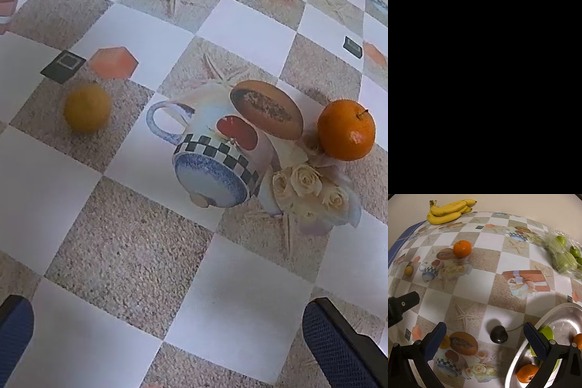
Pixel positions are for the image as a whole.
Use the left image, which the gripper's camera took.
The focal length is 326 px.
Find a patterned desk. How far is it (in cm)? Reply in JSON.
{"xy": [75, 174], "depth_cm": 16.9}
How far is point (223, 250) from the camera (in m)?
0.167
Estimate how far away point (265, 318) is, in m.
0.159
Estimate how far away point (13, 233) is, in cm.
15.4
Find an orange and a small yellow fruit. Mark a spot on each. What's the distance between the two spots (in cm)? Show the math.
Orange: at (346, 129), depth ≈ 17.0 cm
Small yellow fruit: at (87, 107), depth ≈ 15.9 cm
Difference in the image plane ≈ 14.9 cm
Depth difference = 17.0 - 15.9 = 1.1 cm
Straight-line distance = sqrt(difference in the image plane^2 + depth difference^2) = sqrt(14.9^2 + 1.1^2) = 14.9 cm
